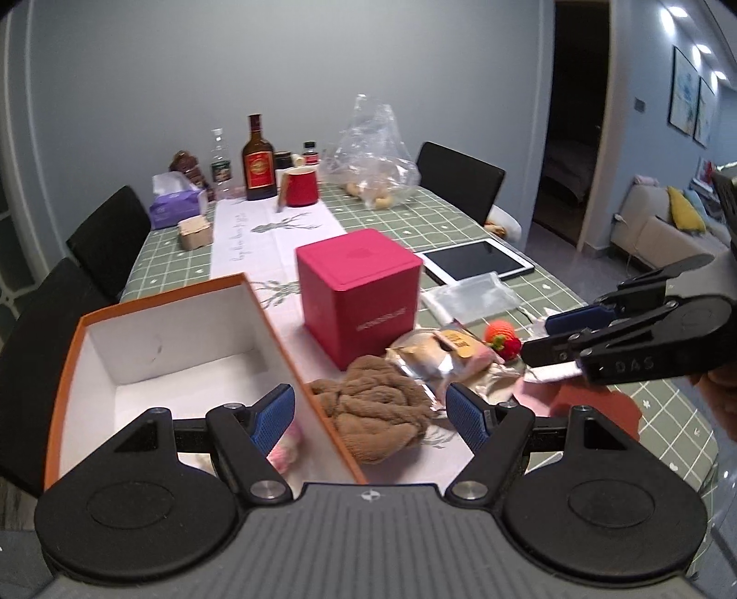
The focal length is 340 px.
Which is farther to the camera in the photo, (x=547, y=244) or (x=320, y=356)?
(x=547, y=244)

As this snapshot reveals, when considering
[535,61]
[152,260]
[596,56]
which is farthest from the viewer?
[596,56]

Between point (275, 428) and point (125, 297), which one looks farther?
point (125, 297)

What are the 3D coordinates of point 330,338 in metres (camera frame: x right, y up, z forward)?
(-0.046, -0.035, 0.405)

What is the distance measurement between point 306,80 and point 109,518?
118.9cm

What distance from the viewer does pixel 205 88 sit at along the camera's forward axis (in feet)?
2.680

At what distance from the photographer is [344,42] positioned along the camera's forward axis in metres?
0.886

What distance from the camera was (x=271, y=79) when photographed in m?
0.881

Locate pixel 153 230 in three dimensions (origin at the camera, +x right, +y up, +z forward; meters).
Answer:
(-0.595, 0.216, 0.797)

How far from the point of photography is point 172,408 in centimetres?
34.7

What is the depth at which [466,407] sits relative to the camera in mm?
118

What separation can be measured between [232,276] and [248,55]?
0.891 meters

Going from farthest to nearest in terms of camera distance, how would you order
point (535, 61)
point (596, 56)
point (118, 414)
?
point (596, 56), point (535, 61), point (118, 414)

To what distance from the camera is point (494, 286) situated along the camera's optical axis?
0.536 metres

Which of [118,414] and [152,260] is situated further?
[152,260]

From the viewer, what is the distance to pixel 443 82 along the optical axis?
108.7 cm

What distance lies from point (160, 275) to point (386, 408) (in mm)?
554

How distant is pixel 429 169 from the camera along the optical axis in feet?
3.379

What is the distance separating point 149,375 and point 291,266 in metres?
0.328

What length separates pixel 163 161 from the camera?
34.99 inches

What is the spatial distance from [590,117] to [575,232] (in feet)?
3.710

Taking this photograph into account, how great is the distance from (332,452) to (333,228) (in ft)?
2.037

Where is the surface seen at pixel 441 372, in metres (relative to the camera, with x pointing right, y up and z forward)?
(0.076, -0.067, 0.355)
